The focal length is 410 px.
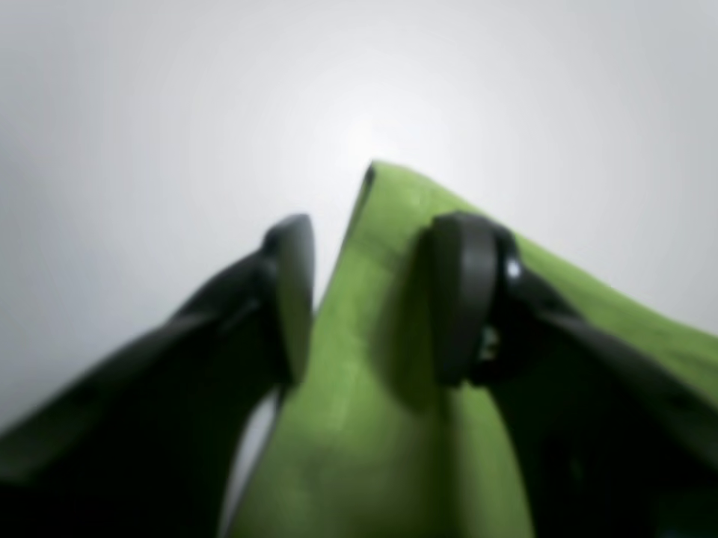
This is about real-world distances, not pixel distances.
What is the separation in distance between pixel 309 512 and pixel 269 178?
0.102 metres

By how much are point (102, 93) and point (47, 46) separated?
0.072 feet

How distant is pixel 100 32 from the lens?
0.130 m

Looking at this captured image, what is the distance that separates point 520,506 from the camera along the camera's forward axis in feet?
0.410

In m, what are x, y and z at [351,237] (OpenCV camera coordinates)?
(-0.002, -0.010, 0.130)

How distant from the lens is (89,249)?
4.88 inches

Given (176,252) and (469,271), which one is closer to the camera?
(469,271)

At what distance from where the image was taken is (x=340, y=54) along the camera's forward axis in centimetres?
13.7

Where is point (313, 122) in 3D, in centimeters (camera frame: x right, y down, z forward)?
(-1.5, -4.8, 13.3)

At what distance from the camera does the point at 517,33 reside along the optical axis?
143 mm

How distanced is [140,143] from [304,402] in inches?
3.68

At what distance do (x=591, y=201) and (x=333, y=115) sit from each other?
9.4 cm

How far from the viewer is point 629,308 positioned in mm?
137

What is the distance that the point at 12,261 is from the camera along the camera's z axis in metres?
0.122

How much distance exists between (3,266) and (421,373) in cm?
12.7

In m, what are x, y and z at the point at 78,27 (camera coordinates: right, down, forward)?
(-0.087, -0.075, 0.130)

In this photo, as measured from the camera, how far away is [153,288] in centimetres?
12.5

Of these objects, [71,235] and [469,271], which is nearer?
[469,271]

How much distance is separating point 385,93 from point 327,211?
4.5 centimetres

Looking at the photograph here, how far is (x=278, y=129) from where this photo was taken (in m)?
0.132
